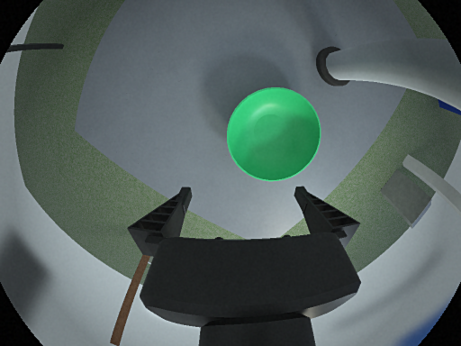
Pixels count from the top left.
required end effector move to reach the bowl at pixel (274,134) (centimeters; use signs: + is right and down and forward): (+8, -1, +20)
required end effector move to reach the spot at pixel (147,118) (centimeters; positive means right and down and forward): (-20, -5, +21)
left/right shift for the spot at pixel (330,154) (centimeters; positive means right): +23
